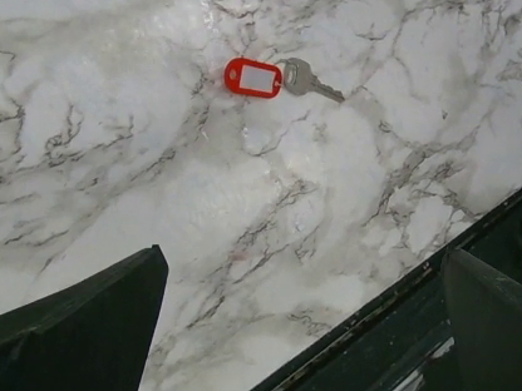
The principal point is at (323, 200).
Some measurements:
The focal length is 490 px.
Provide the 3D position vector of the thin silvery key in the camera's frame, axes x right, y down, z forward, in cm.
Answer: -1.7, -8.5, 34.3
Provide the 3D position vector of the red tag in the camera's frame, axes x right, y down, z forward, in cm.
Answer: -4.7, -7.8, 31.3
